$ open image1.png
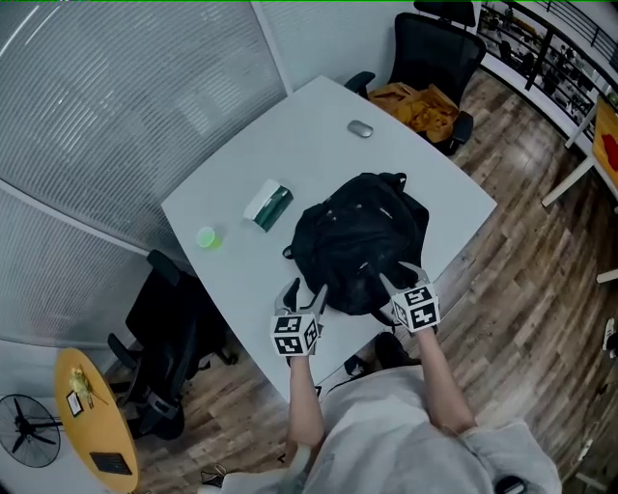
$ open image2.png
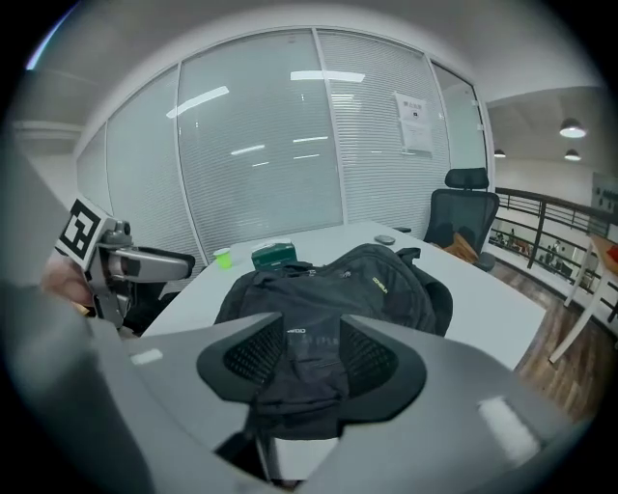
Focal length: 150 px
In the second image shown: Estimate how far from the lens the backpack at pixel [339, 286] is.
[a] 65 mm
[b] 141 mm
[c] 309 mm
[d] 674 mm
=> c
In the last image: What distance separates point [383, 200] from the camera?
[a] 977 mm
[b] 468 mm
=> a
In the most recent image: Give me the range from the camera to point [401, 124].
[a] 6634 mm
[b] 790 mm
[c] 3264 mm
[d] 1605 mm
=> b
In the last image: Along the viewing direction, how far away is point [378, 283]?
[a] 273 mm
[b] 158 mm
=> a
